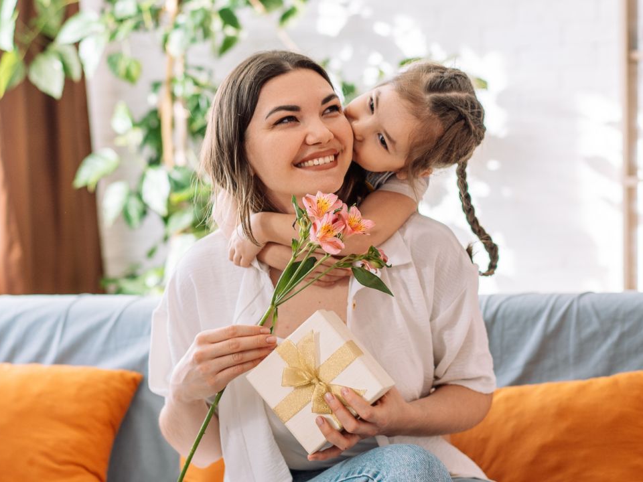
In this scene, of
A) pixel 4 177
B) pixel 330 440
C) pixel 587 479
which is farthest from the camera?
pixel 4 177

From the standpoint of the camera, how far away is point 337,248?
0.98 meters

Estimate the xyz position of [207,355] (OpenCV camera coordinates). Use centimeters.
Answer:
(-15, 15, 116)

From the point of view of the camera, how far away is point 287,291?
1052mm

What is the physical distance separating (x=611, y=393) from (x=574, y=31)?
1978mm

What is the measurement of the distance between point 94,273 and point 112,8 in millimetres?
1030

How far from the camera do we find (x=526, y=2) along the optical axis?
3.34 metres

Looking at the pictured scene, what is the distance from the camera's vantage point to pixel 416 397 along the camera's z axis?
1356mm

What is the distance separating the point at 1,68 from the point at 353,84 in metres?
1.24

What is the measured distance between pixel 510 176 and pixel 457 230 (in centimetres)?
32

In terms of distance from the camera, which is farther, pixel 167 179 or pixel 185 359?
pixel 167 179

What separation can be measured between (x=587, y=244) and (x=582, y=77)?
64cm

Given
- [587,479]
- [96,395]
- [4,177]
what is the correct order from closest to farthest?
[587,479] < [96,395] < [4,177]

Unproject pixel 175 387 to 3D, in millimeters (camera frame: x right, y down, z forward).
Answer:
(-214, 215, 1280)

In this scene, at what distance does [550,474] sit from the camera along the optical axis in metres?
1.67

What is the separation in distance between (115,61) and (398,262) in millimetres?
2105

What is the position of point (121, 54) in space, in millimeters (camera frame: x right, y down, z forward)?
(-722, -674, 3162)

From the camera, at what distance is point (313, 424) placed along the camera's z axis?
3.67 feet

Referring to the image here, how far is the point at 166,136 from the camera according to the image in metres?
3.25

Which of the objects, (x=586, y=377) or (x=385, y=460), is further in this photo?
(x=586, y=377)

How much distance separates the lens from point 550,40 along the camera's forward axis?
3.34 metres

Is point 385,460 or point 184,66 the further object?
point 184,66

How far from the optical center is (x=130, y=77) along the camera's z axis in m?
3.16
